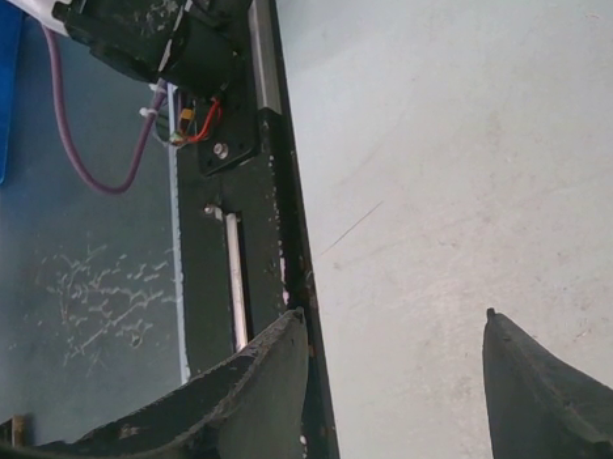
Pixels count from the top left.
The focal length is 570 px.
(1) Could you estimate how much farther pixel x=102, y=343 is from the camera than pixel x=379, y=298 in millimetres? Roughly is fine.
Solution: about 195 millimetres
(2) Could you estimate how much farther pixel x=224, y=352 is from the camera than pixel x=360, y=324 in millimetres? Roughly is fine.
Solution: about 77 millimetres
(3) How far off is pixel x=405, y=225 from pixel x=322, y=453 in millimetres? Roughly is fine.
Solution: about 178 millimetres
